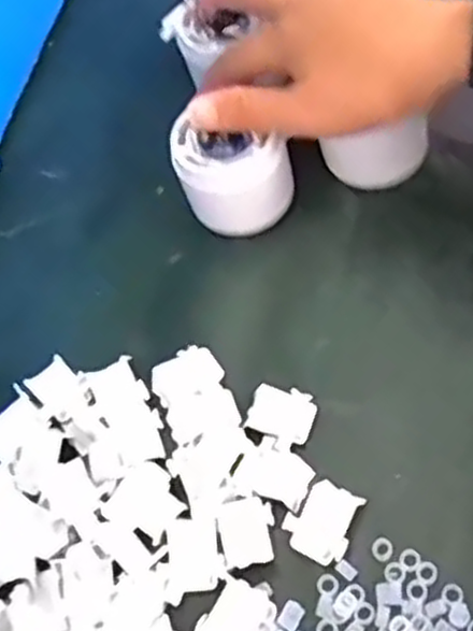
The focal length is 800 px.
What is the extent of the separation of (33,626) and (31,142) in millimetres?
293

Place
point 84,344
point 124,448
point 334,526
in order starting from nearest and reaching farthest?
1. point 334,526
2. point 124,448
3. point 84,344

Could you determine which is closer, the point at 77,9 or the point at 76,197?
the point at 76,197

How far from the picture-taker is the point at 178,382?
39.2 cm

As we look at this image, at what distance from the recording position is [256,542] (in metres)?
0.354

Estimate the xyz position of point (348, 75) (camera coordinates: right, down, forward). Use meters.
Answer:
(0.053, -0.113, 0.371)

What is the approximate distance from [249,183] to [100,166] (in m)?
0.120

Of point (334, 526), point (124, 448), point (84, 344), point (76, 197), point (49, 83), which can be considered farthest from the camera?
point (49, 83)

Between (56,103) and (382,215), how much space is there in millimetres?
234

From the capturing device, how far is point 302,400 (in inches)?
14.89

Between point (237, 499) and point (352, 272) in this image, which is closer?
point (237, 499)

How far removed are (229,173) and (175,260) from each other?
2.53 inches

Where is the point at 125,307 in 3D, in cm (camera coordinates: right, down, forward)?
(-5.8, -0.4, 43.4)

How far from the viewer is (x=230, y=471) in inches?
14.44

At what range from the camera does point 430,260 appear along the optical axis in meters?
0.408

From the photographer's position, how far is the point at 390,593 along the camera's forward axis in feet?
1.087

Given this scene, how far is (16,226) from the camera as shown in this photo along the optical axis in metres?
0.481

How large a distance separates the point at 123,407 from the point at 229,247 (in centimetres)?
10.6

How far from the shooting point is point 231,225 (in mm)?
419

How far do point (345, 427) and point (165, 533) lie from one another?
0.310 feet

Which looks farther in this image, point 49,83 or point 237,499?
point 49,83

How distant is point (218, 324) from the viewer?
1.380 feet

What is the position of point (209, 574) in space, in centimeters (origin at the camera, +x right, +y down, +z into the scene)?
(-1.1, 11.3, 35.2)
